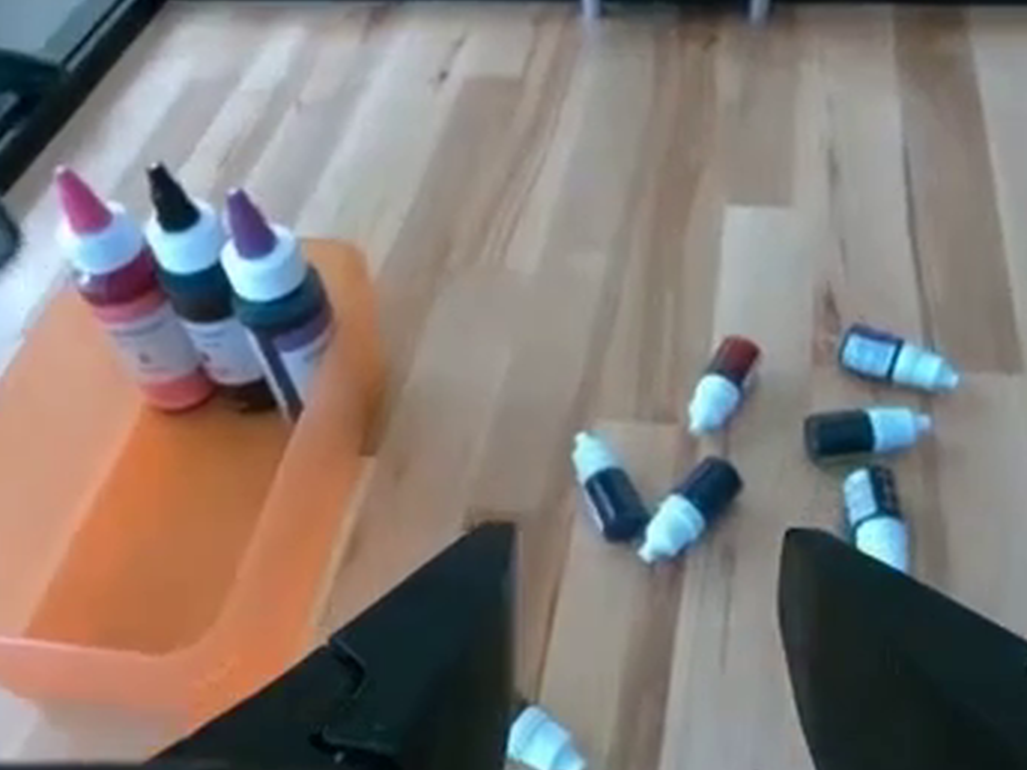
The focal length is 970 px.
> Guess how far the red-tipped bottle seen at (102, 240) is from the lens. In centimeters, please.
35.9 cm.
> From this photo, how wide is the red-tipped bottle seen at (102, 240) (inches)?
1.1 in.
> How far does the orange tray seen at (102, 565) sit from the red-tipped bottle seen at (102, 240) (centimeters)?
12.8 cm.
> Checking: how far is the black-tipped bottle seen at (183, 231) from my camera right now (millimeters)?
359 mm.
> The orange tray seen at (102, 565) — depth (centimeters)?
38.3 cm.
